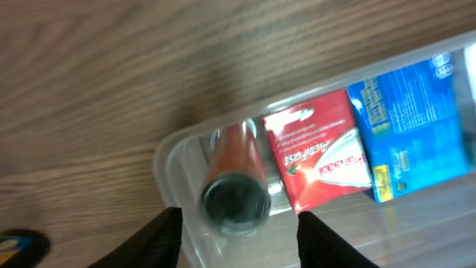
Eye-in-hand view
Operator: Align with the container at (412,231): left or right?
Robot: Right
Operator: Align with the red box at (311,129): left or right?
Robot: Right
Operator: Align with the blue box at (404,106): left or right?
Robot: Right
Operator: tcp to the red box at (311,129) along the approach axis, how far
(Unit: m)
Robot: Approx. 0.106 meters
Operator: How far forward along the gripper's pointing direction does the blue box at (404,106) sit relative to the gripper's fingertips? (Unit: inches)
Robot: Approx. 4.3 inches
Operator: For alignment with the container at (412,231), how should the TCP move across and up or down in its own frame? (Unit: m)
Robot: 0.186 meters to the right, 0.133 meters down
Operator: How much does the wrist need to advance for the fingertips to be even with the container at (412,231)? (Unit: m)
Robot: Approx. 0.115 meters
